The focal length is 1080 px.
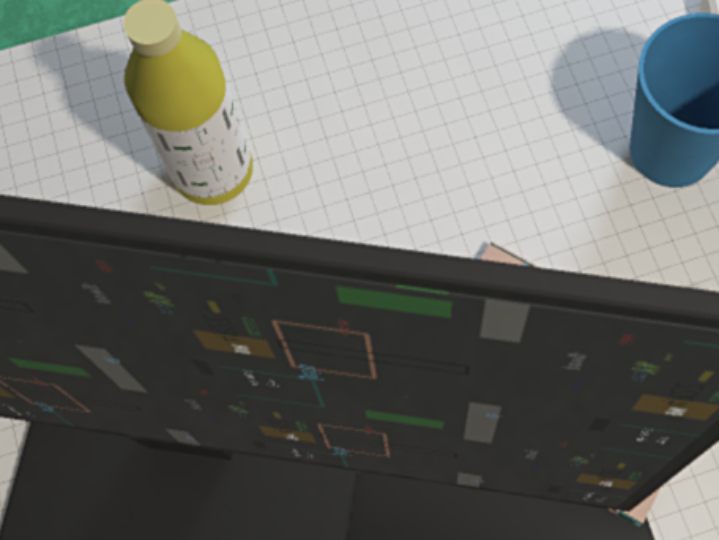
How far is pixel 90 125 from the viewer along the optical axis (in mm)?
811

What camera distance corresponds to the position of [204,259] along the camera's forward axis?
0.307 metres

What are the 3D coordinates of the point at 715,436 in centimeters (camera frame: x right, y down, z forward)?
(13.4, 6.3, 40.2)

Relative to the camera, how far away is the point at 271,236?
0.979 feet

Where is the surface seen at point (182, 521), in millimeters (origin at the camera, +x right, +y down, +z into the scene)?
(-113, 160, 695)

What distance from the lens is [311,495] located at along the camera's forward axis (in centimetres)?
69.6

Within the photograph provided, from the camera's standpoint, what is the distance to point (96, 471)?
0.710 m

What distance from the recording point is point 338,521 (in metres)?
0.689

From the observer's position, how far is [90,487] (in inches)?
27.82

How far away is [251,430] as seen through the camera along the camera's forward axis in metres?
0.540

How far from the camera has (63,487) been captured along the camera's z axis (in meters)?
0.708
